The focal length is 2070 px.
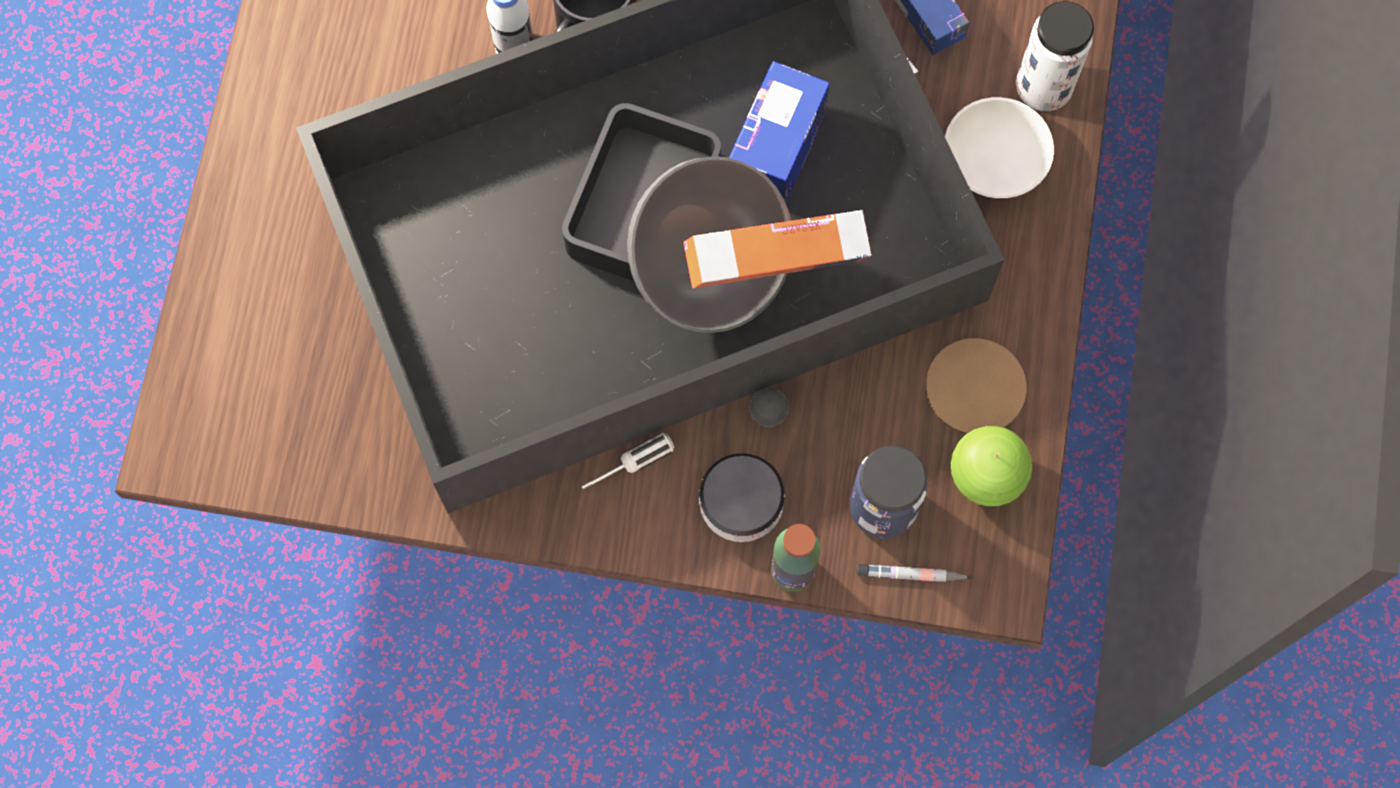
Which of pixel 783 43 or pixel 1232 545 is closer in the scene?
pixel 1232 545

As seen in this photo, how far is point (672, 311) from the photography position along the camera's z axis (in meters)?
2.08

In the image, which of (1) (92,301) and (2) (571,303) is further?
(1) (92,301)

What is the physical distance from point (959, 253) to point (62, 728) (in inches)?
53.31

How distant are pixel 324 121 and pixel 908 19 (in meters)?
0.64

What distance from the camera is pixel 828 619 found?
2.73 metres

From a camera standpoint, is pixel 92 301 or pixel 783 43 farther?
pixel 92 301

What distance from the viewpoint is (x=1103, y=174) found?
2918mm

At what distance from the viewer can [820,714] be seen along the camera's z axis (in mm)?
2695

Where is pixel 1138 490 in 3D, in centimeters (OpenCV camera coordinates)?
(55.7, 12.3, 263.0)

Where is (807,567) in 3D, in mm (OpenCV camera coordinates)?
(102, 165, 1975)

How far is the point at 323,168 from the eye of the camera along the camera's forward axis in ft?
6.80

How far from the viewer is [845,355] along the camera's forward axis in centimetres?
213.4

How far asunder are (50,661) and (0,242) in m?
0.60

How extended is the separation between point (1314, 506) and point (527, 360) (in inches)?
31.85

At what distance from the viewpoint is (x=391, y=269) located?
216.5cm

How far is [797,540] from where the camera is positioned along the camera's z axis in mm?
1945

